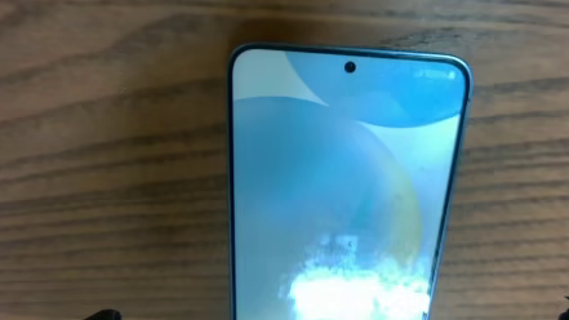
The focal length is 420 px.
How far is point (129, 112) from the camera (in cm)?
14.1
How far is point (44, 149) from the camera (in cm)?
14.6
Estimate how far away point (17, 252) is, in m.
0.161
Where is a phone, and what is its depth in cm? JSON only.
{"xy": [347, 115], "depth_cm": 13.0}
